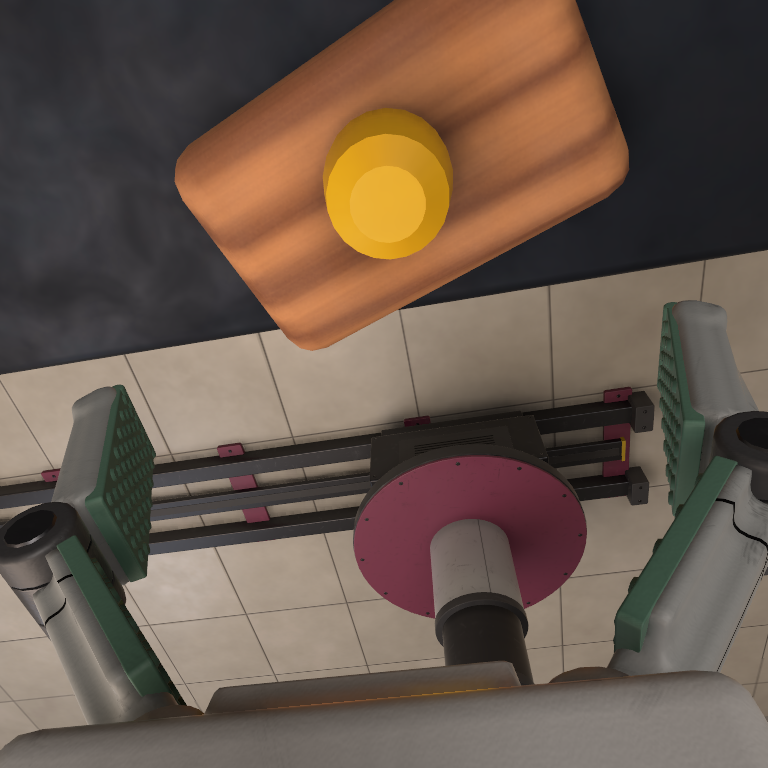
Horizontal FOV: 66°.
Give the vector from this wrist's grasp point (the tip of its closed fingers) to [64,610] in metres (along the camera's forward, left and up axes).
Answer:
(-0.057, 0.056, -0.039)

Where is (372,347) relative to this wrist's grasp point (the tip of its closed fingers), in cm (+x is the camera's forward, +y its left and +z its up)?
(110.1, 2.6, 7.7)

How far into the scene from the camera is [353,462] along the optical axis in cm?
142.4

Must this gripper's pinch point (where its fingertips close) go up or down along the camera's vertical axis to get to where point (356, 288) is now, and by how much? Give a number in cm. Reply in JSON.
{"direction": "up", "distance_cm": 5.9}

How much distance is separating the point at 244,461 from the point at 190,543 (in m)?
0.319

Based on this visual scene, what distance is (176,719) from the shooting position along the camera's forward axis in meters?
0.061

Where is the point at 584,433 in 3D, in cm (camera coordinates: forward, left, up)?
(137.3, -46.5, -11.5)

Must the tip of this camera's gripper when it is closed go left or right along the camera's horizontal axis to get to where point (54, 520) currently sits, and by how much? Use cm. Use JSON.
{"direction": "left", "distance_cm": 6.4}

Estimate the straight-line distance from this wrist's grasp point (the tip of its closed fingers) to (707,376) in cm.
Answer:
7.5

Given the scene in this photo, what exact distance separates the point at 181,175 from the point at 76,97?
0.090m

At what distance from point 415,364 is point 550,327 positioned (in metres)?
0.292

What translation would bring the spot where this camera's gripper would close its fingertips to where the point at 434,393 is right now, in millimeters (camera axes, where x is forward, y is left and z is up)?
(1160, -111, -21)

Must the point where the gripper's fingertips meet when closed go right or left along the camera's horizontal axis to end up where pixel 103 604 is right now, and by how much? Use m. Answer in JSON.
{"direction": "left", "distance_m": 0.046}

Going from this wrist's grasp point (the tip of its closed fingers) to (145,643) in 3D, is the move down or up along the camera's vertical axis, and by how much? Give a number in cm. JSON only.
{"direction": "down", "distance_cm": 4.0}

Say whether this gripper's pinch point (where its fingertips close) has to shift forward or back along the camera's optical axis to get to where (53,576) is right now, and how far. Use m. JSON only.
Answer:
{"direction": "back", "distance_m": 0.051}

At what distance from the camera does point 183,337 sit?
0.441 m

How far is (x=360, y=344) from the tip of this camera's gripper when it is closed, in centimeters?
110.2

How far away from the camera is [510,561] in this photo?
1.115 metres

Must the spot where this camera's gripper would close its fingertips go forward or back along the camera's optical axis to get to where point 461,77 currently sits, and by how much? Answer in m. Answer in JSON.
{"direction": "forward", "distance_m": 0.145}

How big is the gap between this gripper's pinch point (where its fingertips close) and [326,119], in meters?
0.213
